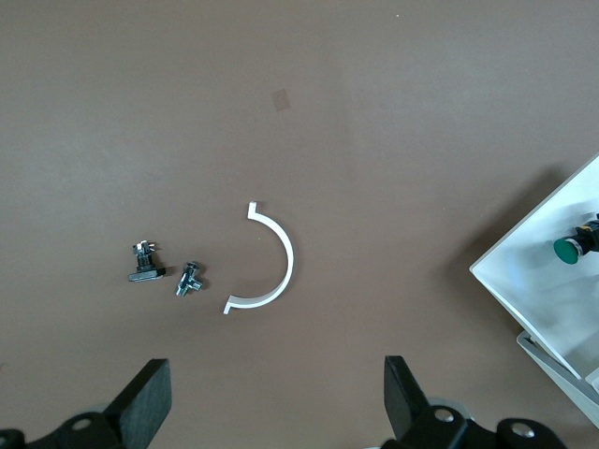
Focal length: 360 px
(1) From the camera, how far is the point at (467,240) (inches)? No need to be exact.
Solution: 23 in
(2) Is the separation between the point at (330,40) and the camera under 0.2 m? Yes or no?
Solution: No
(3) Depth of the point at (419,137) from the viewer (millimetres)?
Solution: 567 mm
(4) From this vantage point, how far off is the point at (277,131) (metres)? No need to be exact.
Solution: 0.57 m
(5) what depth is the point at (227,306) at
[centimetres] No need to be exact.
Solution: 61 cm
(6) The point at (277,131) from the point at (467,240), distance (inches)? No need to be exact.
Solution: 14 in
